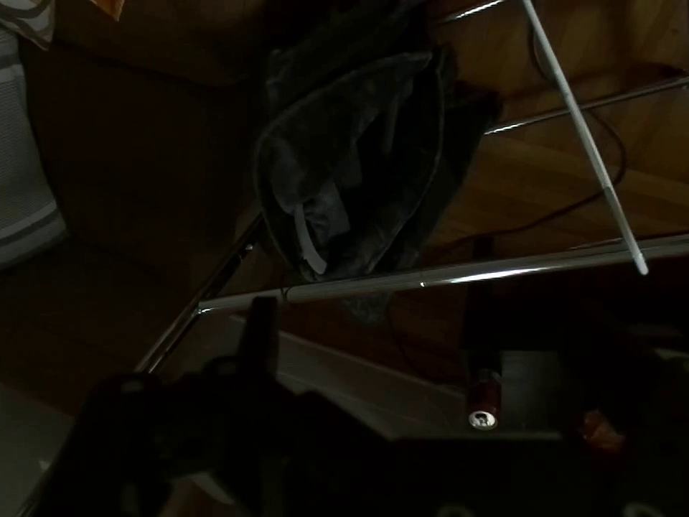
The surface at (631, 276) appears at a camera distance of 1.37 metres.
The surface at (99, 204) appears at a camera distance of 1.19 metres.
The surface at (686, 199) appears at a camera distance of 1.25 metres.
